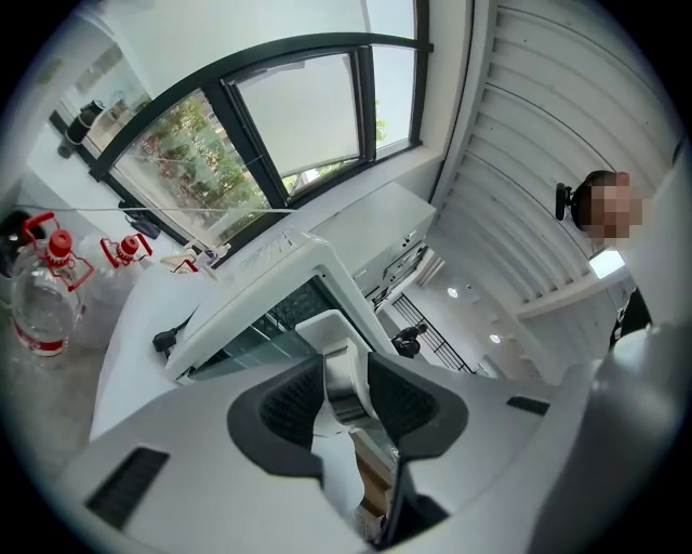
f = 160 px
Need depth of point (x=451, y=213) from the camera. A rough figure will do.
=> 2.0 metres
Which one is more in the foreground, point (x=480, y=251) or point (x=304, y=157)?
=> point (x=304, y=157)
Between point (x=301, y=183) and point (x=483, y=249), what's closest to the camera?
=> point (x=301, y=183)
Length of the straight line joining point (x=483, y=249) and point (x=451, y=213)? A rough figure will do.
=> 0.7 metres
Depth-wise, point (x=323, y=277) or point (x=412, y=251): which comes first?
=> point (x=323, y=277)
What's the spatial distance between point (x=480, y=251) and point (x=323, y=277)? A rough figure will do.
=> 2.6 metres
